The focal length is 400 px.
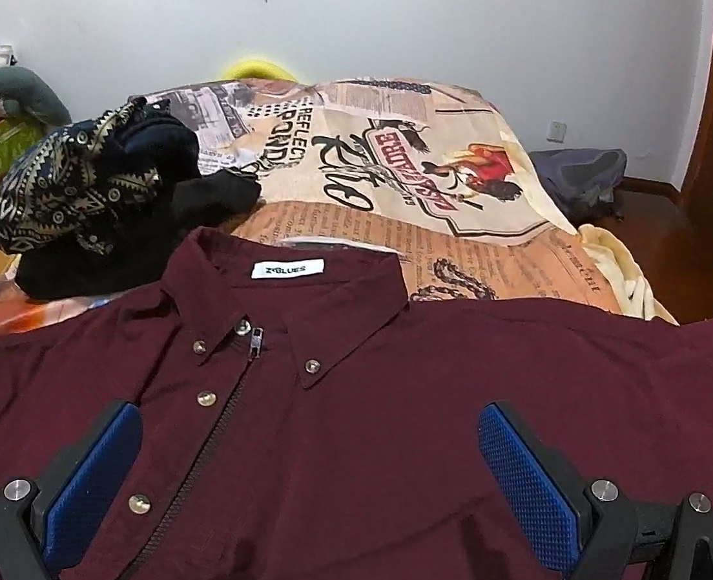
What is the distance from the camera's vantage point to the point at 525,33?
1202mm

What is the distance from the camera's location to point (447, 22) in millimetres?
1193

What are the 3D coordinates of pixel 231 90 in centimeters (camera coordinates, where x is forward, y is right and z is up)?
(69.5, -23.8, 39.9)

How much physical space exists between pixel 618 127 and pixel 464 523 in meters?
1.933

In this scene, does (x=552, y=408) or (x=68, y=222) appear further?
(x=68, y=222)

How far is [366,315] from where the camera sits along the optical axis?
0.303 meters

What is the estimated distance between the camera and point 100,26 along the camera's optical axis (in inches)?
41.67

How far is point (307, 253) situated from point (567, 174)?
4.314 feet

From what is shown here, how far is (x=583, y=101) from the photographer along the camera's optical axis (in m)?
1.373

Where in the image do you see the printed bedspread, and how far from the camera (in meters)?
(416, 176), 0.560 meters

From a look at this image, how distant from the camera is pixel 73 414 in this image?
0.735 feet

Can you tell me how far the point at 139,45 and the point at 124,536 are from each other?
162.2 cm

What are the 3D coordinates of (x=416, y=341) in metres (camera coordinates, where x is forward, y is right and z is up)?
(0.285, 0.044, -0.036)

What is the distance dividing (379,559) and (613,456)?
129mm

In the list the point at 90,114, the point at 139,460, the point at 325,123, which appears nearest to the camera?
the point at 139,460

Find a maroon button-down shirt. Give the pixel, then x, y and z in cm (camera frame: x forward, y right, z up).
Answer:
(383,447), at (20.2, 1.6, -8.4)

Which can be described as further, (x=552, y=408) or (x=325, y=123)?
(x=325, y=123)

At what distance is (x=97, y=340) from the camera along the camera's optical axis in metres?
0.281

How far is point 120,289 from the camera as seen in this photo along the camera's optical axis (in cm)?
35.9
